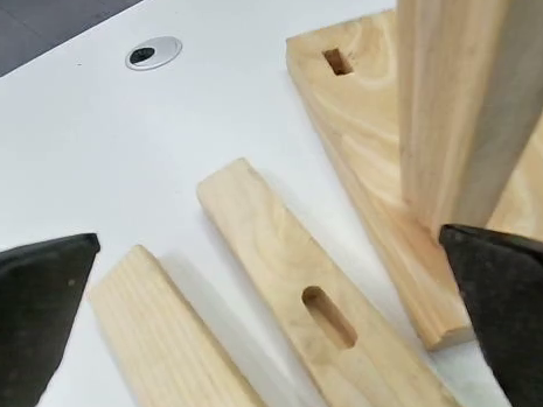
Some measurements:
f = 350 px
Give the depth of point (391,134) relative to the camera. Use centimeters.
Depth: 22.8 cm.
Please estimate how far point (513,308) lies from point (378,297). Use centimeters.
Roughly 11.6 cm.
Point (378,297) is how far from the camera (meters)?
Around 0.184 m.
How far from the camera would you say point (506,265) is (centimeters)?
Close to 7.4 cm.
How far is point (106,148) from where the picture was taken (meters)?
Estimated at 0.293 m.
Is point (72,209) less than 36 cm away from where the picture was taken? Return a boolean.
true
